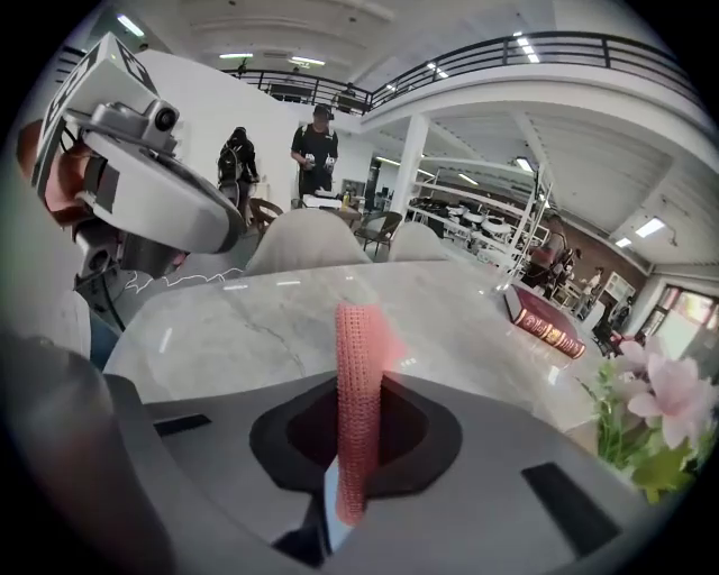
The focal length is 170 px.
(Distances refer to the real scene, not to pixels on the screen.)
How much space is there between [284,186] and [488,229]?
10.762 ft

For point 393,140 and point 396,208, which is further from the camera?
point 393,140

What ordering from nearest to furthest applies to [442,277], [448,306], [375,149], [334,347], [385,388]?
[385,388] → [334,347] → [448,306] → [442,277] → [375,149]

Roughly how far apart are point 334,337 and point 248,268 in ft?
1.275

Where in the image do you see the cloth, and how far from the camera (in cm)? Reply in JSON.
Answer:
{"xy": [357, 382], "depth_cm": 7.2}

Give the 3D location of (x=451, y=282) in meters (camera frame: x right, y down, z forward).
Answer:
(0.233, -0.008, 0.418)

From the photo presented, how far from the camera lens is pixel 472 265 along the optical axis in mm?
599

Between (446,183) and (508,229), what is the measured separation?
170.51 inches

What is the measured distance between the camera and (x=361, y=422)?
0.068 meters

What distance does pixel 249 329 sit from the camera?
0.188 meters

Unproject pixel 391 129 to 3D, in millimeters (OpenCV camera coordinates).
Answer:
(648, -3539, 3012)

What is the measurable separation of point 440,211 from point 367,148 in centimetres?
359.0

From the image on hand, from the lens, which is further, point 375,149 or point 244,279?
point 375,149

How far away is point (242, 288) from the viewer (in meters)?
0.247

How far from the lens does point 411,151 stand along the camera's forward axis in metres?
2.334

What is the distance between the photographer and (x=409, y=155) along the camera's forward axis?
2.386 metres

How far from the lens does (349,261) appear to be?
588mm

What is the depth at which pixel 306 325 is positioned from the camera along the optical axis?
0.708 feet
